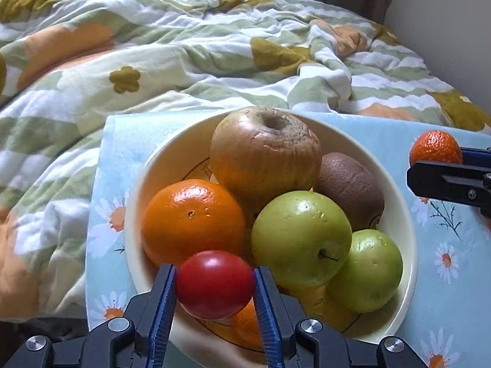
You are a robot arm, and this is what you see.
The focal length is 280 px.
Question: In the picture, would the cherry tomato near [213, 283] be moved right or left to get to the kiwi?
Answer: right

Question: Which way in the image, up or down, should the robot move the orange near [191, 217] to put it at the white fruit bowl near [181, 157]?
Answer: up

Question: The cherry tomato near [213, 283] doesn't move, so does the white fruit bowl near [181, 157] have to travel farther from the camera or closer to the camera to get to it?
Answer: closer

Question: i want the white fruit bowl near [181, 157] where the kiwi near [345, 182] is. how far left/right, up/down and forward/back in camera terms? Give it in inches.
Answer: right by 4.5; down by 0.7; back by 0.7

